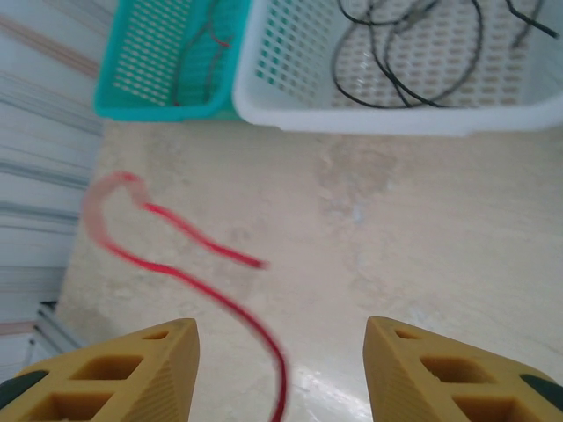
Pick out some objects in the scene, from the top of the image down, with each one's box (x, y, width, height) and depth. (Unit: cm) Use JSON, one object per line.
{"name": "white plastic basket", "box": [234, 0, 329, 135], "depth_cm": 34.7}
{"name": "teal plastic basket", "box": [94, 0, 157, 121], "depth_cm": 52.8}
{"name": "black cable", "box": [332, 0, 152, 109], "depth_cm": 32.7}
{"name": "thin red wire", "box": [83, 171, 206, 251], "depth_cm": 62.9}

